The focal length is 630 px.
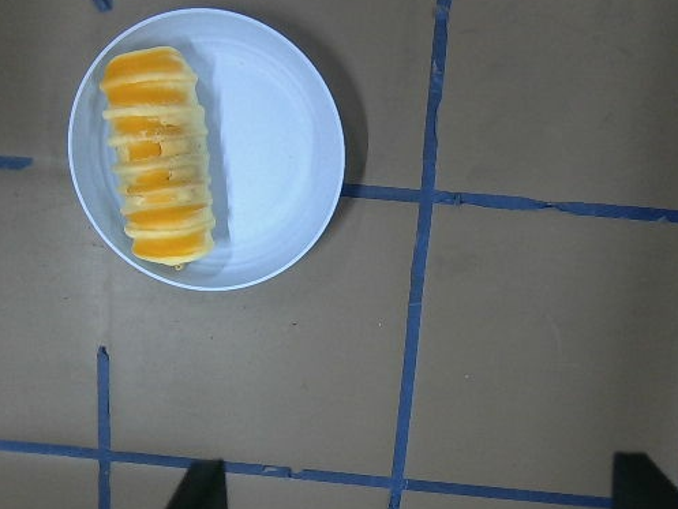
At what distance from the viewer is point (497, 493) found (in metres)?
0.53

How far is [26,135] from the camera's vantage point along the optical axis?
495 mm

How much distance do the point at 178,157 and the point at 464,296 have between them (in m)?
0.24

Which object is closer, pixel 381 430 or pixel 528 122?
pixel 528 122

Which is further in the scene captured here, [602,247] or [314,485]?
[314,485]

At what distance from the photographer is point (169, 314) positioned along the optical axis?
517 mm

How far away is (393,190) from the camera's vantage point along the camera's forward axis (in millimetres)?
478

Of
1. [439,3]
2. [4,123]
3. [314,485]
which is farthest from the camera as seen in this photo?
[314,485]

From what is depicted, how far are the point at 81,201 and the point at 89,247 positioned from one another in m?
0.05

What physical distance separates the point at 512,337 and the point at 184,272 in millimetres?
261

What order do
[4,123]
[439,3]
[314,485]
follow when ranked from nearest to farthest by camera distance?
[439,3] < [4,123] < [314,485]

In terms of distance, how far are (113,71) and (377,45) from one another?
184 millimetres

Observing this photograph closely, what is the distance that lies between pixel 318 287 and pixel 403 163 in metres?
0.12

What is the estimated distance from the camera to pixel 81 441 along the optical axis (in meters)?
0.55

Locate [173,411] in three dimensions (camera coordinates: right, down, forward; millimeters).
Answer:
(-136, 130, 534)

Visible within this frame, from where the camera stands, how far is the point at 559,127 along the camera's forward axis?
45.5cm

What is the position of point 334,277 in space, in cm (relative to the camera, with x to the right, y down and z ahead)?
(-0.3, 1.8, 49.8)

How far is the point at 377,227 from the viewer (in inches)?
19.11

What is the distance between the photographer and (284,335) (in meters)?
0.51

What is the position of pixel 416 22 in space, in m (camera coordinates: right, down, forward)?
(0.056, -0.166, 0.448)

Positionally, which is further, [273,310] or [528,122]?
[273,310]

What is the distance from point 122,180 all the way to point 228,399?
196 millimetres

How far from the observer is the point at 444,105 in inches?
18.10
